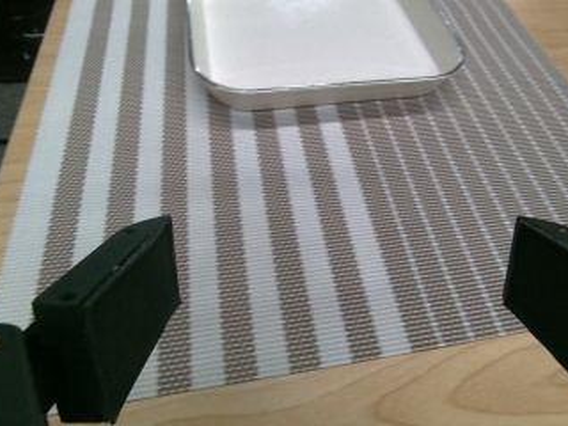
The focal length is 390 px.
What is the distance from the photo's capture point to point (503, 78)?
0.739ft

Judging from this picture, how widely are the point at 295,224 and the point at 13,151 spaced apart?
0.451 feet

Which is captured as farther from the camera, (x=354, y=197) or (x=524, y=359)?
(x=354, y=197)

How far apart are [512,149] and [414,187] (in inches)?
2.47

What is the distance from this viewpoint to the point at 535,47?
24.4cm

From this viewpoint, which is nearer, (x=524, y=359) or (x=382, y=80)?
(x=524, y=359)

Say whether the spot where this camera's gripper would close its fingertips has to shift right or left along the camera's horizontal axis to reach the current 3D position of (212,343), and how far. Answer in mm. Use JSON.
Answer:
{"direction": "left", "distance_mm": 42}

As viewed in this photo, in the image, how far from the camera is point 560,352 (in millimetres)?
71

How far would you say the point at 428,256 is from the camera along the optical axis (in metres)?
0.160

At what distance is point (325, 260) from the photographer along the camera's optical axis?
159 mm

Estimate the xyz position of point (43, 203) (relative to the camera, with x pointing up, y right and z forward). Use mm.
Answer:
(4, -103, 171)

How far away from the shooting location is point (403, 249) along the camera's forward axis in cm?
16.2

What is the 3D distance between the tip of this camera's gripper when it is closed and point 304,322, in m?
0.047

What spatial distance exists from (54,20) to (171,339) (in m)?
0.217

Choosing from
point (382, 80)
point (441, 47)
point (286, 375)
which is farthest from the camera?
point (441, 47)

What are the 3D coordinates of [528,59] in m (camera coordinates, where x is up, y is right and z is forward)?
(0.098, 0.156, 0.236)

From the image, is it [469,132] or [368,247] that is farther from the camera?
[469,132]

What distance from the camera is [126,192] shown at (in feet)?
0.574

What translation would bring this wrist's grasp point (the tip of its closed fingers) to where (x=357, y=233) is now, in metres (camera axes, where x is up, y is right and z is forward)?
(-0.001, 0.016, 0.053)

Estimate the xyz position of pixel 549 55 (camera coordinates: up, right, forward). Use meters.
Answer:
(0.103, 0.174, 0.240)

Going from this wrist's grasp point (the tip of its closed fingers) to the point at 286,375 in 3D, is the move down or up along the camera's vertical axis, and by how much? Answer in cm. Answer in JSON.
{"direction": "down", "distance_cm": 4.9}

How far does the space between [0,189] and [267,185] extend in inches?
4.59

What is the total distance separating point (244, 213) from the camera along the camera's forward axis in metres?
0.170

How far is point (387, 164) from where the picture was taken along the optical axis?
0.187 m

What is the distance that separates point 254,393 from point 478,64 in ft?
0.739

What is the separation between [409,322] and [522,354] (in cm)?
4.4

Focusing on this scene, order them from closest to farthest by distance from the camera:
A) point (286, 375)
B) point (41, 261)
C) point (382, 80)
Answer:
point (286, 375) → point (41, 261) → point (382, 80)
